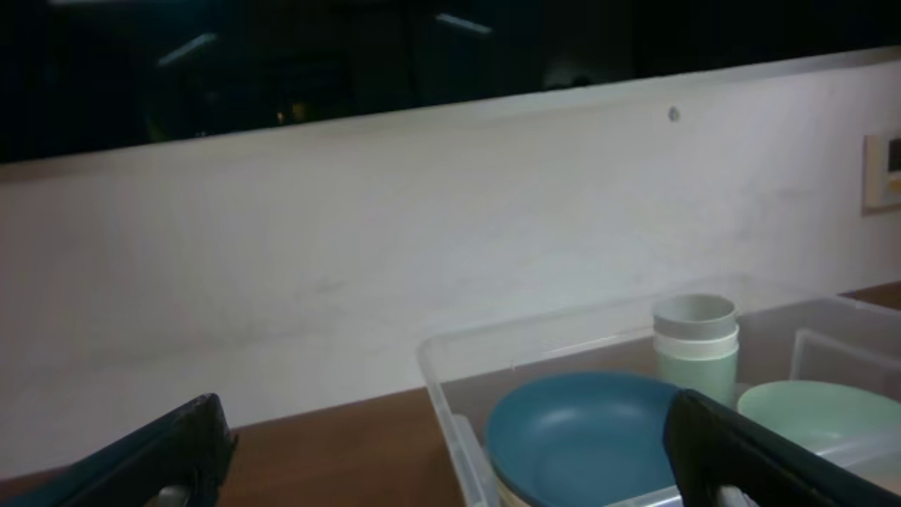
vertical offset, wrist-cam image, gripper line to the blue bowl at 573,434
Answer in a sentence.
Offset is 10.7 inches down.
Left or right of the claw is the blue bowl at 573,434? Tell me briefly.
The blue bowl at 573,434? right.
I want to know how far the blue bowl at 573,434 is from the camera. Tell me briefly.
Depth: 17.0 inches.
